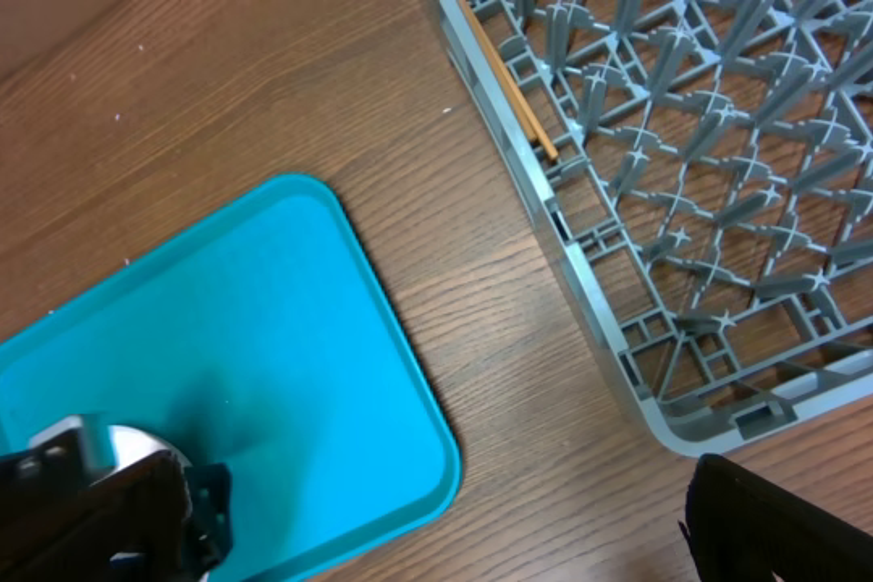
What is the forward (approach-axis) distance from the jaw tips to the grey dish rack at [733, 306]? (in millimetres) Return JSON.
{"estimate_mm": 259}

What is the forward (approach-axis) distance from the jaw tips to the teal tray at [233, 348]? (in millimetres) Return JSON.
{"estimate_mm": 318}

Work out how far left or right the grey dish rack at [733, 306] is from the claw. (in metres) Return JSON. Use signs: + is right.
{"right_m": 0.208}

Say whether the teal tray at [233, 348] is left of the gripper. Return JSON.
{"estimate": true}

